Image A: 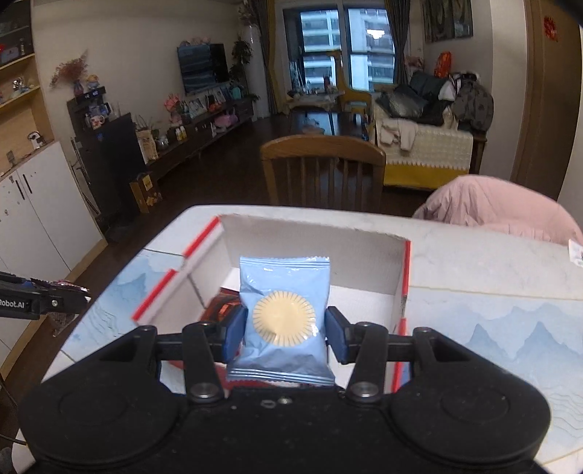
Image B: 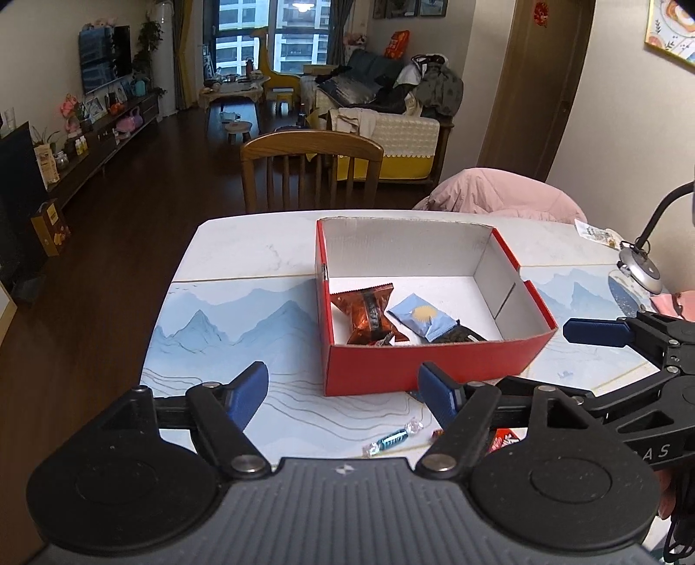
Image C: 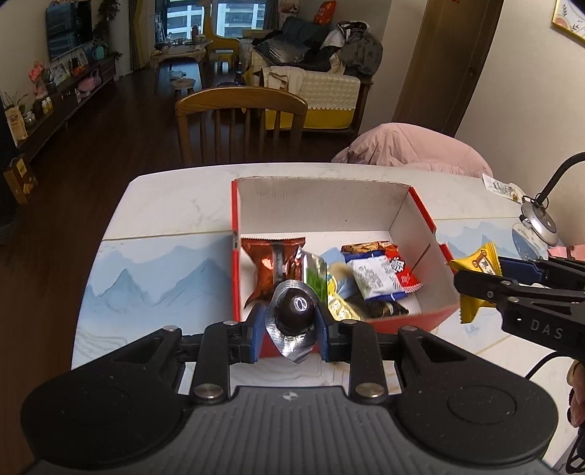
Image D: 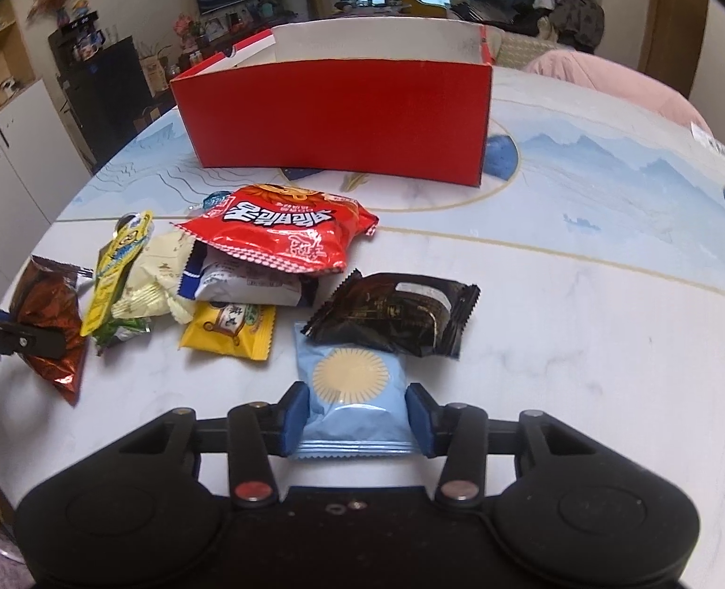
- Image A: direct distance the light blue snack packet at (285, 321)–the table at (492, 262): 46.5 centimeters
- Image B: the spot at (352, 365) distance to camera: 31.7 centimeters
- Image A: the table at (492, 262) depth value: 39.7 centimeters
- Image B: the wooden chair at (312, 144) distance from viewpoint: 94.3 centimeters
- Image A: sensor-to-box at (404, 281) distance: 26.8 centimeters
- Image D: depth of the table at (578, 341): 18.1 centimeters
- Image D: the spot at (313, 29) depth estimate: 35.7 centimeters
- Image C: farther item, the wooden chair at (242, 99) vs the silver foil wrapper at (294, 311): The wooden chair
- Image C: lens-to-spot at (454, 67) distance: 180.1 centimeters
